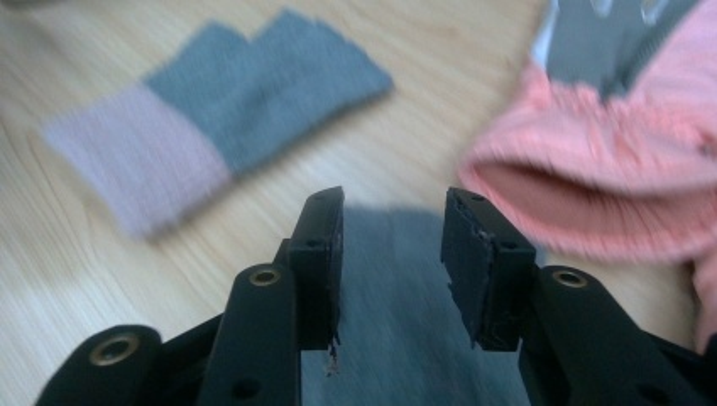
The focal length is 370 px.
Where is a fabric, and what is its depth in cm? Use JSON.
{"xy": [175, 136], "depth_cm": 17.3}
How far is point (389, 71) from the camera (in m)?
0.220
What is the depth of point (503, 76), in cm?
22.1
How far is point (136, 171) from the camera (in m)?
0.161
